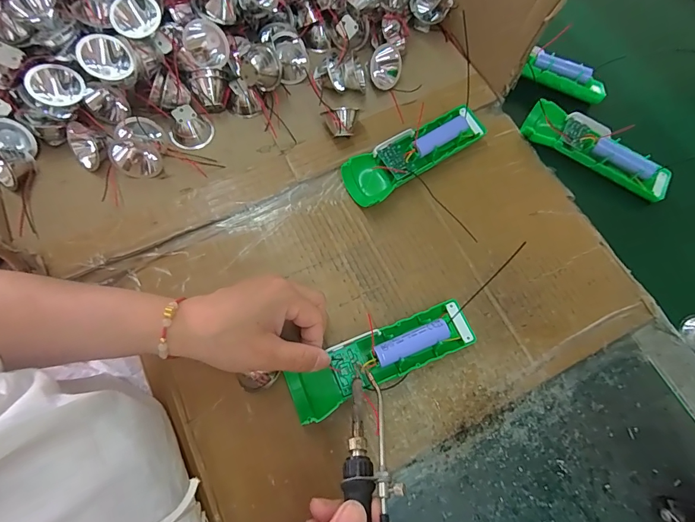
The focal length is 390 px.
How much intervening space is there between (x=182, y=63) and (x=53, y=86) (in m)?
0.115

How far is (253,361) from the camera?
0.892 feet

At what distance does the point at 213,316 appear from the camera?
10.30 inches

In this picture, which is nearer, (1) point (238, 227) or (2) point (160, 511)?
(2) point (160, 511)

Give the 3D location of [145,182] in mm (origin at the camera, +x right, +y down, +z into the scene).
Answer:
(-191, -74, 368)

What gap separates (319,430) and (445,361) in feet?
0.399

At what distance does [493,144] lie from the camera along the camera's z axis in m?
0.410

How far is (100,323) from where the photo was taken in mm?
250

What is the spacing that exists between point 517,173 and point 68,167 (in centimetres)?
43.7

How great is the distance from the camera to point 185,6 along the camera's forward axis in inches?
15.23

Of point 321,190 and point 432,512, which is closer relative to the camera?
point 432,512

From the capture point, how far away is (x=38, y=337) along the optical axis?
0.801 feet

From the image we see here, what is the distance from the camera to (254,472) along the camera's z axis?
12.07 inches

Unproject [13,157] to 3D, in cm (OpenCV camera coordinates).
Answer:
(-28.5, -8.9, 33.2)

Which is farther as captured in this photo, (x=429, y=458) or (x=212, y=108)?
(x=212, y=108)

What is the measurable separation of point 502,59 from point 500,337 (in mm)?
279

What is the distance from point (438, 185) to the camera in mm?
398

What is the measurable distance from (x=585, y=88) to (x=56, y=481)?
54.8cm

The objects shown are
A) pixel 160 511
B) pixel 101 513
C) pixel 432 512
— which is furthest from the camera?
pixel 432 512

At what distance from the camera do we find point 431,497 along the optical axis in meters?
0.307

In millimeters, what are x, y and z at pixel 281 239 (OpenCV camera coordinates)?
(-63, -21, 371)

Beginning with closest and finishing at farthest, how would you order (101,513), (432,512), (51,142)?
(101,513) → (432,512) → (51,142)

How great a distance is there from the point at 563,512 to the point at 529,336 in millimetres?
136
